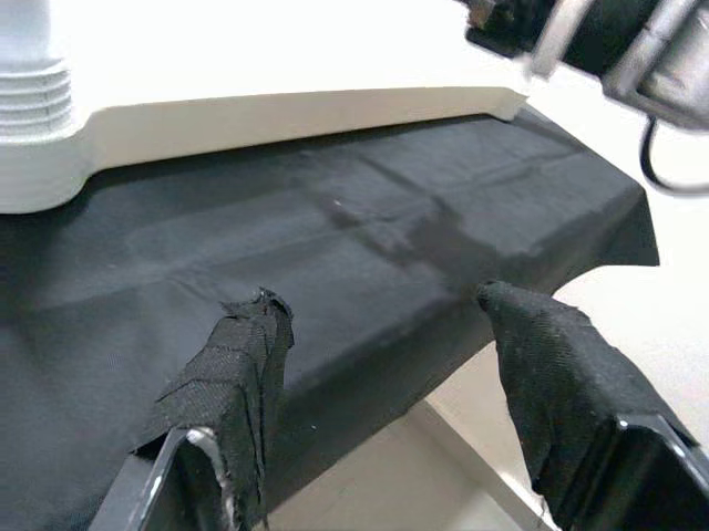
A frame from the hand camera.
Need the farther of the spot at pixel x=324, y=427 and the spot at pixel x=442, y=284 from the camera. Answer in JSON. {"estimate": "spot at pixel x=442, y=284"}
Is the spot at pixel x=574, y=466 further back in the scene than the spot at pixel x=39, y=82? Answer in JSON. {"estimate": false}
Which is farther from the spot the photo was taken from, the spot at pixel x=648, y=52 or the spot at pixel x=248, y=195? Answer in JSON. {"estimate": "spot at pixel x=248, y=195"}
From the spot at pixel x=574, y=466, how far is the spot at pixel x=610, y=30, in cm? Roughly is fine. Answer in JSON. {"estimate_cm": 17}
Give me the range from the camera to the spot at pixel x=610, y=30. Measure in cm. Roughly is fine. Answer in JSON. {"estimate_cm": 17}
